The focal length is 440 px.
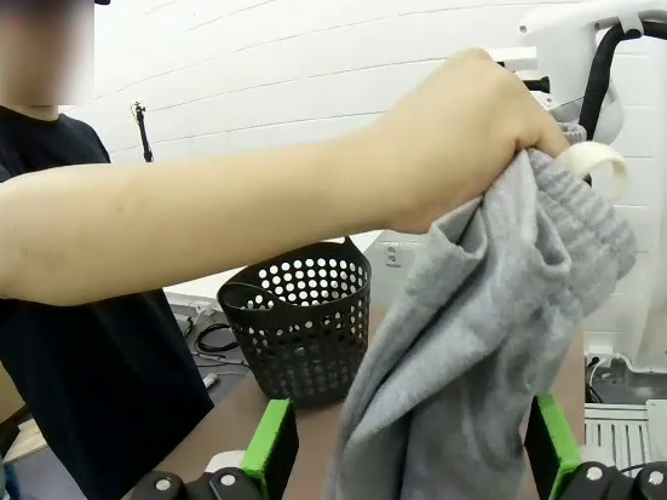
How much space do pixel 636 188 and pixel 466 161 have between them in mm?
1627

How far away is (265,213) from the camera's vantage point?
0.212 m

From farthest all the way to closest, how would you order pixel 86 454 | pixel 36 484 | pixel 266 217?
pixel 36 484 > pixel 86 454 > pixel 266 217

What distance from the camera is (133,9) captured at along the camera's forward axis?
6.669 feet

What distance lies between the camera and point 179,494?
84 mm

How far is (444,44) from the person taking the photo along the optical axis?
1559 millimetres

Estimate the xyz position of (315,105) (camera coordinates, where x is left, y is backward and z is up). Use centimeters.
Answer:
(8.0, -185.7, 63.4)

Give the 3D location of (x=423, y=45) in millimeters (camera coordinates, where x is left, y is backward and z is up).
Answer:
(-355, -1591, 815)

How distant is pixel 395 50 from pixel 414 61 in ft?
0.300

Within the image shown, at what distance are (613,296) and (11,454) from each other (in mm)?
2992

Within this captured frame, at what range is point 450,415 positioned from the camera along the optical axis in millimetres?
141

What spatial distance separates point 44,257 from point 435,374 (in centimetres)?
23.0

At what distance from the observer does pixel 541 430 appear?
0.107m

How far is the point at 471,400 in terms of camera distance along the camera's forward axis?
5.51 inches

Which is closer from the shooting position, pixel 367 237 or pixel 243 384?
pixel 243 384

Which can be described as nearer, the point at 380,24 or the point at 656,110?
the point at 656,110

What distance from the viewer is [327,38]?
1.721 m

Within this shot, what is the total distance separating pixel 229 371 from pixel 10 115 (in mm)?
1961

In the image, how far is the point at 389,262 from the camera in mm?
1984

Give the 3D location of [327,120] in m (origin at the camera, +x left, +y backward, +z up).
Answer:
(0.027, -1.861, 0.567)

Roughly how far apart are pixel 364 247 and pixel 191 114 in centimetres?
138.2

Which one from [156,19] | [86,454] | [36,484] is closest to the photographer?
[86,454]
